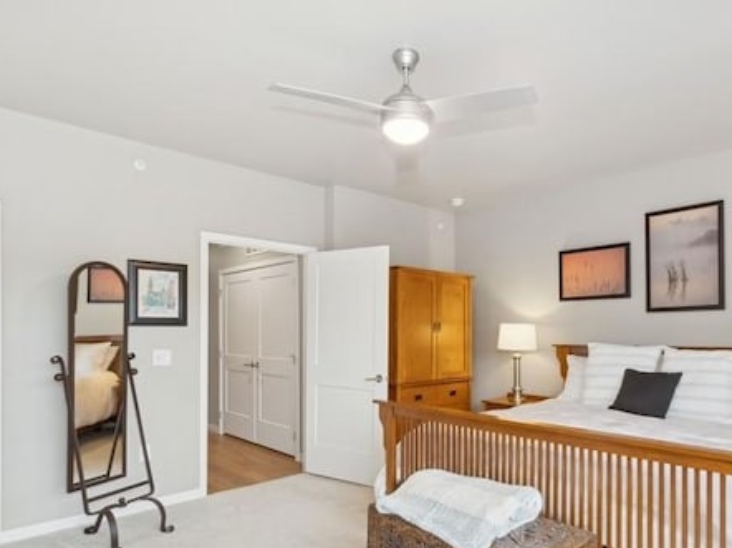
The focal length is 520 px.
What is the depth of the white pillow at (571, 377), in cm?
406.6
